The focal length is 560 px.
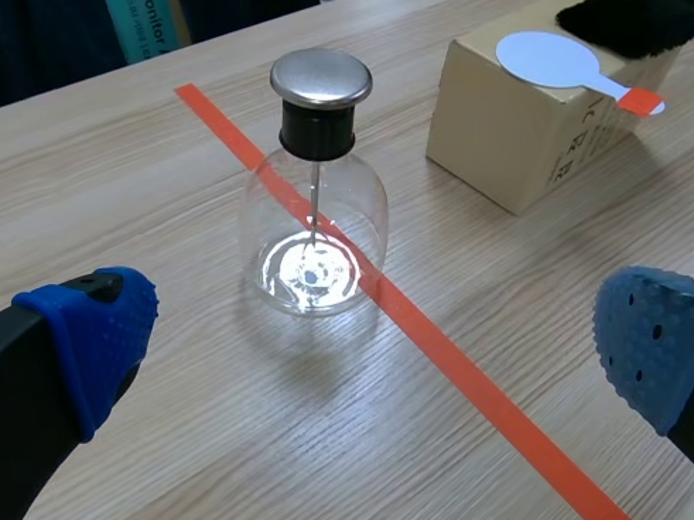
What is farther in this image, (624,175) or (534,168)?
(624,175)

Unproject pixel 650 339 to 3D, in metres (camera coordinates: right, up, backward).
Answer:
(0.050, -0.013, -0.092)

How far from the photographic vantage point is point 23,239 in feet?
1.282

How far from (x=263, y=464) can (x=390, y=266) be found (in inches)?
6.32

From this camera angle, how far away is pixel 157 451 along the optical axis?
0.300 metres

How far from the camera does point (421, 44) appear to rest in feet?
1.912

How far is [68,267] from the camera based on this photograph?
0.377 meters

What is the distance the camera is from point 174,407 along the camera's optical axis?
0.317 m

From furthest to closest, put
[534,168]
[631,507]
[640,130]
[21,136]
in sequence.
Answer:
[640,130] > [21,136] > [534,168] > [631,507]

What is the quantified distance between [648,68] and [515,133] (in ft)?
0.419

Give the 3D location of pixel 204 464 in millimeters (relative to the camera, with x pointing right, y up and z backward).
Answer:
(-78, -111, -297)

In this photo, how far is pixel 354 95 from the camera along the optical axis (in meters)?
0.259

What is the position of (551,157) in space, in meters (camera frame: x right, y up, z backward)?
(0.145, 0.073, -0.397)

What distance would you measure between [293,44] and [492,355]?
0.388m

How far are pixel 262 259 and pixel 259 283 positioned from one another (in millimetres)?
25

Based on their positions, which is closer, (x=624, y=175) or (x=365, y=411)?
(x=365, y=411)

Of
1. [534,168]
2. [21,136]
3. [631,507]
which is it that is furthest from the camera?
[21,136]

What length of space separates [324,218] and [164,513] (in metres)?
0.177

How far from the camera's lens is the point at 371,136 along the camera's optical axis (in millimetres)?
482

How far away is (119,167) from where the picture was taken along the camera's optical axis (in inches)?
17.45

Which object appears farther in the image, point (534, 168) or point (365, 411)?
point (534, 168)

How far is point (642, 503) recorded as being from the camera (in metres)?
0.296

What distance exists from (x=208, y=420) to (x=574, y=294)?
0.255 m
